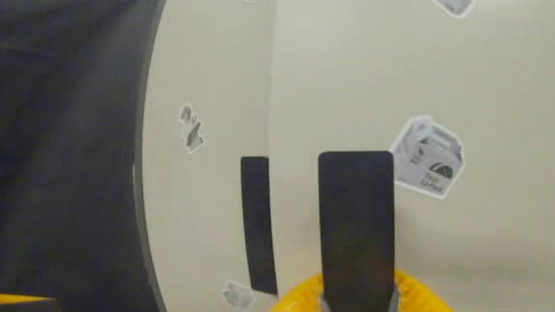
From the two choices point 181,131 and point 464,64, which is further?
point 181,131

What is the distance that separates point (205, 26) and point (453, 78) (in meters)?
0.321

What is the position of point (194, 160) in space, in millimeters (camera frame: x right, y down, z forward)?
(-97, 6, 351)

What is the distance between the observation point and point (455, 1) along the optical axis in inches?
5.71

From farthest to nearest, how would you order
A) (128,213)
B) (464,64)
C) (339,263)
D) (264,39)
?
1. (128,213)
2. (264,39)
3. (464,64)
4. (339,263)

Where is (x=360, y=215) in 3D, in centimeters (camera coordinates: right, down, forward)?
(3.1, 2.6, 11.4)

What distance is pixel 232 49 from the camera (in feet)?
1.099

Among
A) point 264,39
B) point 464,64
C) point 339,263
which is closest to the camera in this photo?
point 339,263

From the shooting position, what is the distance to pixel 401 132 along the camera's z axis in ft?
0.499

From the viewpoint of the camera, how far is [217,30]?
0.351 meters

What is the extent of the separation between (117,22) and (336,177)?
1.243 metres

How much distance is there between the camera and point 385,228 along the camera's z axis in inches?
4.36

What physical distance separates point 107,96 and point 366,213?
3.714 feet

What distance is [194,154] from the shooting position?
1.152 feet

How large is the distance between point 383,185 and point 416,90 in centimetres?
7.5

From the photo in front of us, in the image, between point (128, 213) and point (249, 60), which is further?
point (128, 213)

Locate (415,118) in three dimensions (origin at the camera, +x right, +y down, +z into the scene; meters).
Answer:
(0.072, -0.023, 0.151)

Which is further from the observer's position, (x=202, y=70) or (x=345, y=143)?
(x=202, y=70)

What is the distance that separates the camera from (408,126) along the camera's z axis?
0.152m

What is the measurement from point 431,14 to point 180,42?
1.081ft

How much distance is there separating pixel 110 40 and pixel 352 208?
3.974 feet

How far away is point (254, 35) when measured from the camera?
0.323 meters

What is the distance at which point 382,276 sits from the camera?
109mm
